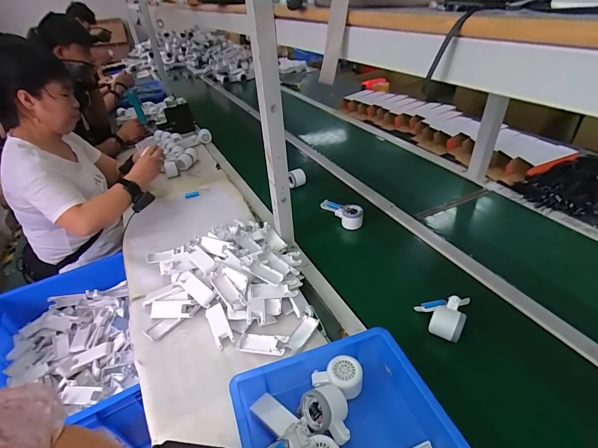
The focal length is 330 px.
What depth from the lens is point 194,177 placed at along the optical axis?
1.302m

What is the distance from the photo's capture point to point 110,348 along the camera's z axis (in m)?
0.816

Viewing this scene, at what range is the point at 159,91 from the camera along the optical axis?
2.193 metres

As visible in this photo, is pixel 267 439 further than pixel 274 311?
No

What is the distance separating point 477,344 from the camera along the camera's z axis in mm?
730

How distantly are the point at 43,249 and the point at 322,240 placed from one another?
35.52 inches

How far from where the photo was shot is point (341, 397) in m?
0.525

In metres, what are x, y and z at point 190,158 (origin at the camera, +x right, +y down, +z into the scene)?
(-0.451, -0.268, 1.366)

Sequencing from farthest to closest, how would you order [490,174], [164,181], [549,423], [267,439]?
[164,181] → [490,174] → [549,423] → [267,439]

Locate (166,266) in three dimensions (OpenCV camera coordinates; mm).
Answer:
(-322, 104, 783)

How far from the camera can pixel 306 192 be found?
3.816ft

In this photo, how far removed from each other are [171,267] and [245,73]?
2060mm

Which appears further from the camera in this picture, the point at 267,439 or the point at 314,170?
the point at 314,170

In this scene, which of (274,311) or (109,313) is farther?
(109,313)

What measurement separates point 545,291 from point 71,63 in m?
1.348

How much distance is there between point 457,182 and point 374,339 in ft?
2.846

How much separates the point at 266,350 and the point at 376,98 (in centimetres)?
157.8

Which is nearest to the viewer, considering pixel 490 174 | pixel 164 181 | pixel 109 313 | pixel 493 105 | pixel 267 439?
pixel 267 439

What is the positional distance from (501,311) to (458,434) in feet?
1.158

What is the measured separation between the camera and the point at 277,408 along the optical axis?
1.718 feet

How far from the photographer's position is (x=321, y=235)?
1.034 meters

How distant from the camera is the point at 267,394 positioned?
1.798 ft

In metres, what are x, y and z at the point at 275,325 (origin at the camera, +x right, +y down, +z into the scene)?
(-0.051, 0.219, 0.701)
